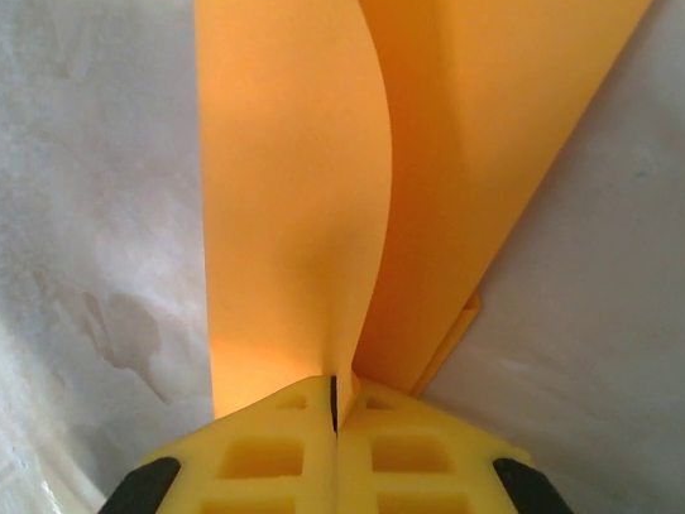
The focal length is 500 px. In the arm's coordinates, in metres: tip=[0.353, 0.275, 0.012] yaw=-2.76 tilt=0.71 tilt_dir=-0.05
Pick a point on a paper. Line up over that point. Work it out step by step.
Paper: pixel (298, 161)
Where the gripper would land: (343, 401)
Gap right in the image ≈ -0.009 m
Gap up in the image ≈ 0.046 m
Image right, in the arm's axes = (cos(yaw), sin(yaw)) = (cos(-2.76), sin(-2.76)) = (-0.928, -0.372)
Image up, in the arm's axes = (-sin(yaw), cos(yaw)) = (0.372, -0.928)
Move = gap right * image right + gap up * image up = -0.009 * (-0.928, -0.372) + 0.046 * (0.372, -0.928) = (0.025, -0.039) m
Target = tip + move = (0.353, 0.275) + (0.025, -0.039) = (0.378, 0.236) m
Length of the move = sqrt(0.025^2 + (-0.039)^2) = 0.046 m
Lined up before moving (within 0.02 m)? 0.046 >= 0.02, so no
